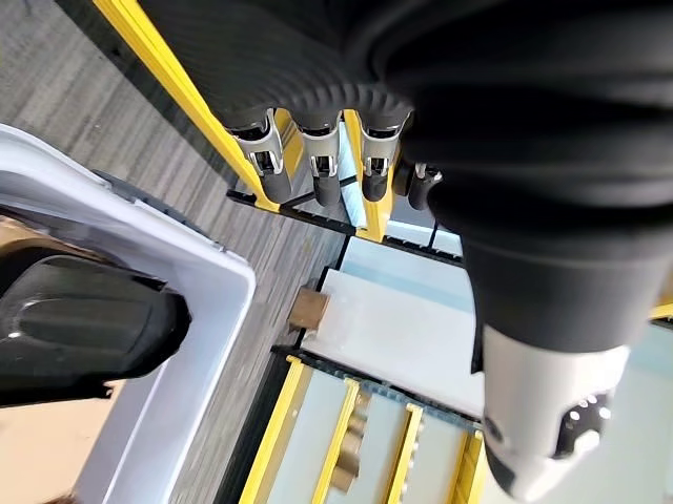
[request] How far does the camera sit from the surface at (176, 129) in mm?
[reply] 711 mm.
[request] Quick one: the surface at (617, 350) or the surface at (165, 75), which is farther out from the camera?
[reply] The surface at (165, 75).
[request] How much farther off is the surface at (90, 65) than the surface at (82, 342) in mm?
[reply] 210 mm.
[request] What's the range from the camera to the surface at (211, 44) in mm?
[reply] 71 mm.
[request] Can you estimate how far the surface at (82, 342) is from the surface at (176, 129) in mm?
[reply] 552 mm.
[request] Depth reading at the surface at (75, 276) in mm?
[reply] 300 mm.
